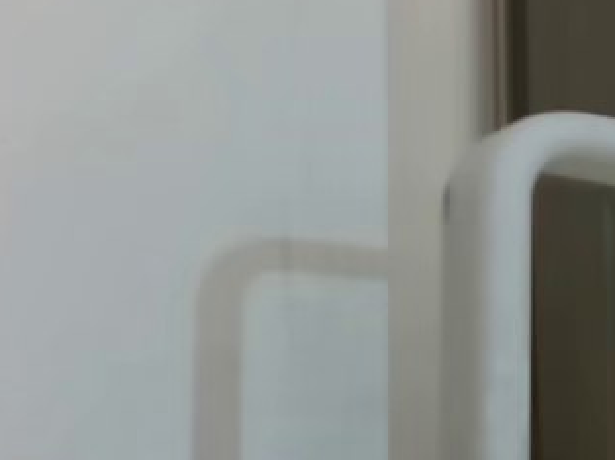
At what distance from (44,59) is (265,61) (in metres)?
0.03

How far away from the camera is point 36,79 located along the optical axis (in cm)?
16.5

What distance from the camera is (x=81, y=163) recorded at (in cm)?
16.5

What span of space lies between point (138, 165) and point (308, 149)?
1.01 inches

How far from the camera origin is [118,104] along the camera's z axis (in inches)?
6.64

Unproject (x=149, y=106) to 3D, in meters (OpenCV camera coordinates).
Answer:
(-0.022, -0.017, 0.170)

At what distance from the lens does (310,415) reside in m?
0.17

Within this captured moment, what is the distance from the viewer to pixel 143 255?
0.544ft

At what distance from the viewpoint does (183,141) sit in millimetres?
171

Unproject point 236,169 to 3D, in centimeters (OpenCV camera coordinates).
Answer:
(-1.0, -0.9, 17.3)

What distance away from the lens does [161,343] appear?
0.539ft

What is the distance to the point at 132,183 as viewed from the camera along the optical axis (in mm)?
167

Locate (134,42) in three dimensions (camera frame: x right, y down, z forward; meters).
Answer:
(-0.024, -0.026, 0.171)

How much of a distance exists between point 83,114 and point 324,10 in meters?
0.04

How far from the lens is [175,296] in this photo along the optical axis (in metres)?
0.17
